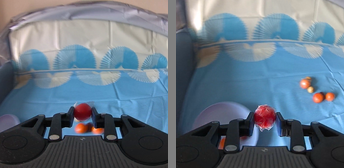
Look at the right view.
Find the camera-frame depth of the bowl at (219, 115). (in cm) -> Approximately 34.0 cm.
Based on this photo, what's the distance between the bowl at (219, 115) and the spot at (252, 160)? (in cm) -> approx 32.0 cm
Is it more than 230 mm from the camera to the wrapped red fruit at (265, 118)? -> nope
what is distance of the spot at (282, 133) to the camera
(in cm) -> About 10.3 cm from the camera.
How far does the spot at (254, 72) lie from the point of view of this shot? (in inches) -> Roughly 19.0 in.
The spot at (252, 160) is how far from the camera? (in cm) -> Somewhere near 5.0 cm.
